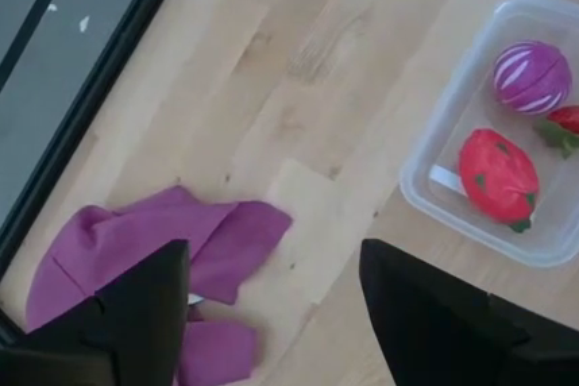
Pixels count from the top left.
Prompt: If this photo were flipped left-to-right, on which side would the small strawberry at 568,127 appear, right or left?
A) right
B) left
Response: B

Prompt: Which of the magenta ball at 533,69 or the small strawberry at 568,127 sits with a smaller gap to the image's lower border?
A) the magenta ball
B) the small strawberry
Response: B

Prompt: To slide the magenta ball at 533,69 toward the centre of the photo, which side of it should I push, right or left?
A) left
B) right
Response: B

